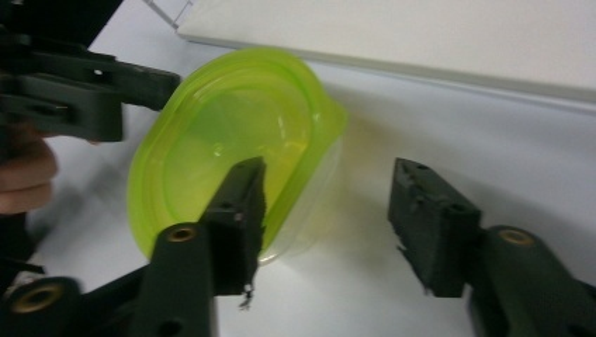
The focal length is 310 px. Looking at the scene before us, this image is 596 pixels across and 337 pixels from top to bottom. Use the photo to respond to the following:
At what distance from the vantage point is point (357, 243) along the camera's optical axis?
0.15 meters

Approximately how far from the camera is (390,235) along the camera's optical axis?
0.14 m

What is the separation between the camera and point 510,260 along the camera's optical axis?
0.06 meters

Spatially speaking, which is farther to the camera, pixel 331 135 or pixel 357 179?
pixel 357 179

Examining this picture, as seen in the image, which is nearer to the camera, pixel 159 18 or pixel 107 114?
pixel 107 114

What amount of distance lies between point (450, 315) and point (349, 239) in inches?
2.05

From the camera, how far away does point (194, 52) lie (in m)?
0.29

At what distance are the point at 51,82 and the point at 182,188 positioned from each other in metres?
0.07

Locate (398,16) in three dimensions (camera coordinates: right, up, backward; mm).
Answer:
(57, 86, -172)

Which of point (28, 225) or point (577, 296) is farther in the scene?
point (28, 225)

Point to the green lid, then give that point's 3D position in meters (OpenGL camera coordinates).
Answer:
(232,148), at (-0.027, 0.008, -0.128)

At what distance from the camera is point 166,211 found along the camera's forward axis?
13.1 cm

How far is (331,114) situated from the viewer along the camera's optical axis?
3.73 inches

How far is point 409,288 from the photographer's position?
5.13 inches

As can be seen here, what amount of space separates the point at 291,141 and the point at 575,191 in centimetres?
11.0

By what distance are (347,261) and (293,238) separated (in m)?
0.03

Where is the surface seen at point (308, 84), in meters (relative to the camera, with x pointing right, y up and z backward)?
(0.003, 0.026, -0.096)

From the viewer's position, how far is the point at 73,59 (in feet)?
0.59
